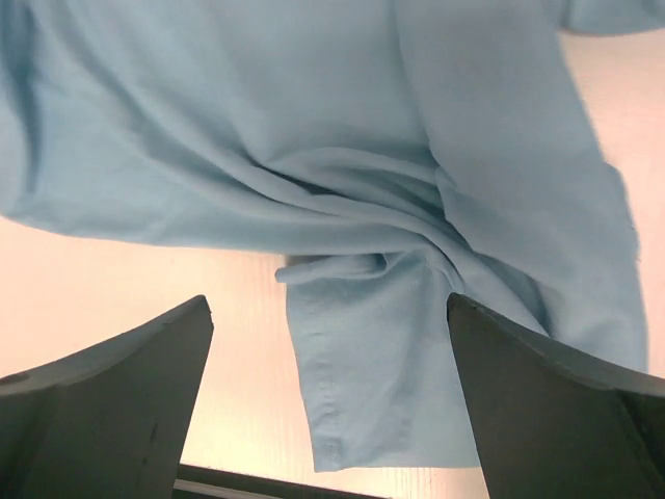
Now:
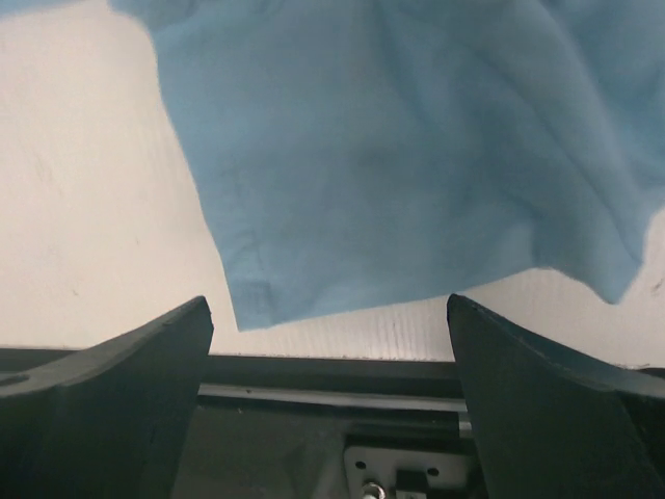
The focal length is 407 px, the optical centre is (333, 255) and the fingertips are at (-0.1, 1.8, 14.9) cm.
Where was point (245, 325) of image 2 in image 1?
[320, 468]
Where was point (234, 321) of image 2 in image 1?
[312, 464]
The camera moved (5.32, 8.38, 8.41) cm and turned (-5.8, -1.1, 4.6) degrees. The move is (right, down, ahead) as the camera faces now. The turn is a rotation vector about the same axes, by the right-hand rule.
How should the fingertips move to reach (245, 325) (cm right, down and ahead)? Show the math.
In image 1: (320, 468)
Lens distortion: small
Corrected for the turn = (320, 468) rotated by (5.8, 1.1, -4.6) degrees = (343, 418)
Parallax in x = 343 - 245 = 98 px
Pixels from centre = 343 - 333 = 10 px
Depth = (focal length * move right - pixels from centre * move ahead) / parallax = (407 * 5.32 - 10 * 8.41) / 98 = (2165.24 - 84.1) / 98 = 2081.14 / 98 = 21.2 cm
Right of the camera = (x - centre x) * depth / focal length = (245 - 333) * 21.2 / 407 = -4.6 cm
Down from the camera = (y - centre y) * depth / focal length = (325 - 255) * 21.2 / 407 = 3.6 cm
Offset = (right, down, depth) - fingertips = (-4.6, 3.6, 21.2) - (-0.1, 1.8, 14.9) = (-4.5, 1.8, 6.3) cm
Between the fingers? no
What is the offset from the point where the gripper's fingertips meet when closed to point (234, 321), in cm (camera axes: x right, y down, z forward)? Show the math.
In image 1: (312, 464)
Lens distortion: small
Corrected for the turn = (312, 464) rotated by (5.8, 1.1, -4.6) degrees = (335, 415)
Parallax in x = 335 - 234 = 101 px
Pixels from centre = 335 - 333 = 2 px
Depth = (focal length * move right - pixels from centre * move ahead) / parallax = (407 * 5.32 - 2 * 8.41) / 101 = (2165.24 - 16.82) / 101 = 2148.42 / 101 = 21.3 cm
Right of the camera = (x - centre x) * depth / focal length = (234 - 333) * 21.3 / 407 = -5.2 cm
Down from the camera = (y - centre y) * depth / focal length = (321 - 255) * 21.3 / 407 = 3.5 cm
Offset = (right, down, depth) - fingertips = (-5.2, 3.5, 21.3) - (-0.1, 1.8, 14.9) = (-5.1, 1.7, 6.4) cm
Between the fingers? no
